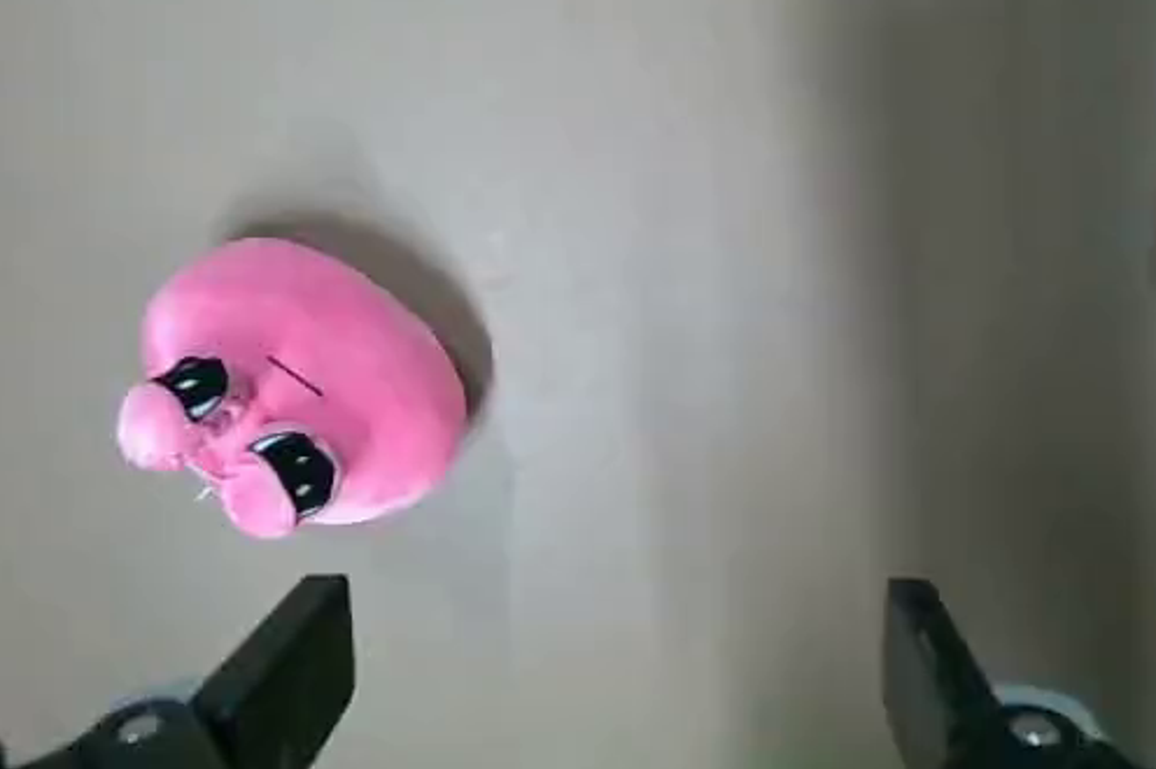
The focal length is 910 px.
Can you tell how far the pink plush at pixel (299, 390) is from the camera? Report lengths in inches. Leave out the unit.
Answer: 19.3
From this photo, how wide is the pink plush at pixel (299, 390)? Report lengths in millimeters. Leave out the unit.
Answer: 197
